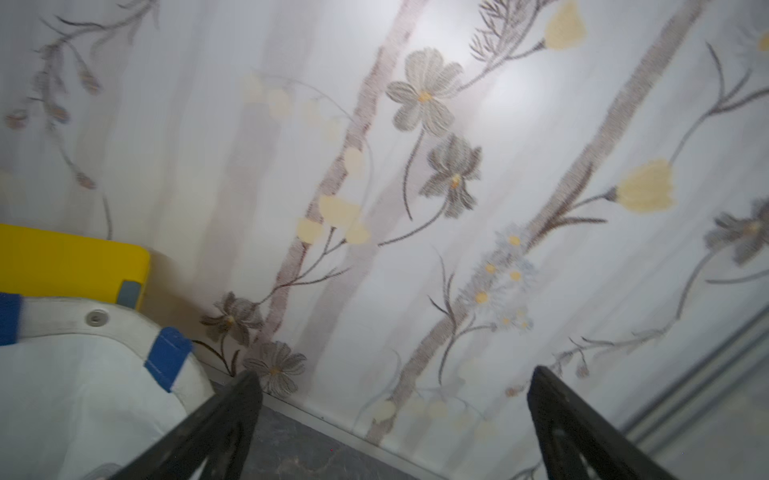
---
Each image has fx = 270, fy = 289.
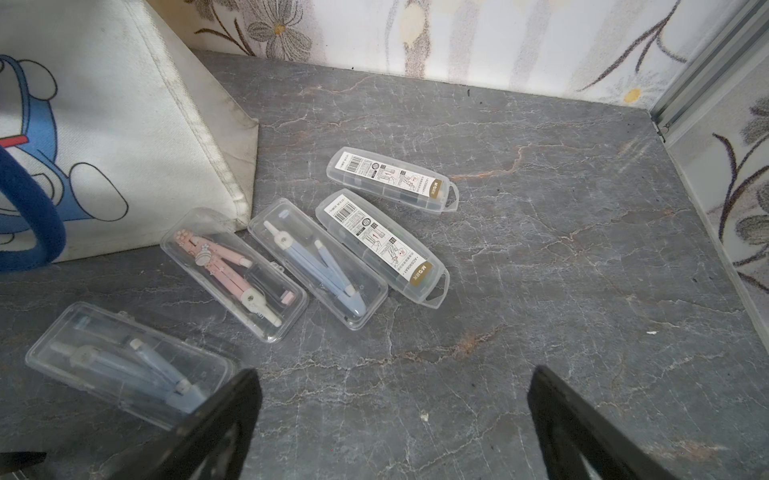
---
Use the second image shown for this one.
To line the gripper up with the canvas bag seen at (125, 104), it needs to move 7.3 inches left.
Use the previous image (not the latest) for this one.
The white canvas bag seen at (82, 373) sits 11.4 inches from the gripper's fingertips.
